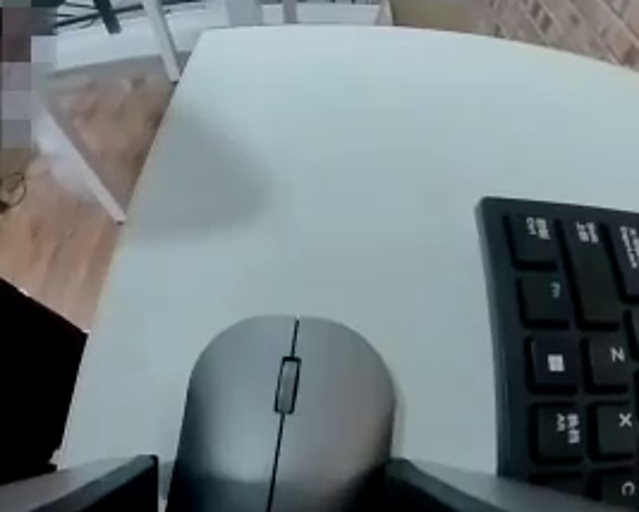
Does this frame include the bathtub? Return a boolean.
false
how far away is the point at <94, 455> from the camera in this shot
3.8 inches
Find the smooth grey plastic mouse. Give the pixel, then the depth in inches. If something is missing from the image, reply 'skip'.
<276, 484>, 3.1 inches
